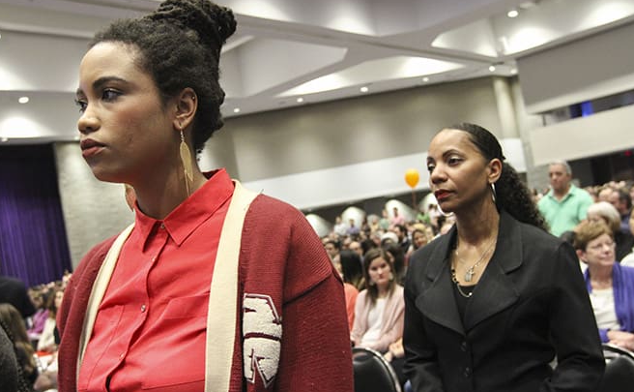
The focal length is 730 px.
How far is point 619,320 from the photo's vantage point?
3997 mm

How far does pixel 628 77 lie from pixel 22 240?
13574 millimetres

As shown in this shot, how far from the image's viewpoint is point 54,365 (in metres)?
6.90

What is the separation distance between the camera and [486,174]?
8.39ft

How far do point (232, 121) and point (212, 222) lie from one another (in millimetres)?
18072

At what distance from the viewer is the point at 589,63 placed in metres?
14.8

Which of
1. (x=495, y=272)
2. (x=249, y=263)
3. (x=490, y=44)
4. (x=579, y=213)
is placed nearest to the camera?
(x=249, y=263)

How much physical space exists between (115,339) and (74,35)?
38.6 feet

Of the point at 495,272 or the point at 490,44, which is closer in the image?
the point at 495,272

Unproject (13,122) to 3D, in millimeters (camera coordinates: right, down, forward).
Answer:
(-5974, -1444, 14252)

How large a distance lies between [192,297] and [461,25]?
11.9 meters

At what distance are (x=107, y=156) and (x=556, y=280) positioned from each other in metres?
1.51

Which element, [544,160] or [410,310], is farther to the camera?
[544,160]

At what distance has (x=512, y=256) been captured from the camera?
2372 mm

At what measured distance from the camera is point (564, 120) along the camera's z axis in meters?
16.0

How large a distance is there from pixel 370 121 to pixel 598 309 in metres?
16.2

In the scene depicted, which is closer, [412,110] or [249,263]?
[249,263]

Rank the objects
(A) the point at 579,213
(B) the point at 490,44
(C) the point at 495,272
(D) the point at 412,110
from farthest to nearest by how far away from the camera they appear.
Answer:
(D) the point at 412,110
(B) the point at 490,44
(A) the point at 579,213
(C) the point at 495,272

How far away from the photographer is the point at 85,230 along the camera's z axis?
15.9 m

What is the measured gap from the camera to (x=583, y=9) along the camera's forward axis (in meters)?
13.9

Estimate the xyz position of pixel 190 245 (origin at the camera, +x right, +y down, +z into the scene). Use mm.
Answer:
(-232, 91, 1336)

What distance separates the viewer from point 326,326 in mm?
1250

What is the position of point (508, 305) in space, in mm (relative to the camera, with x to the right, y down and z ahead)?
(592, 337, 2245)
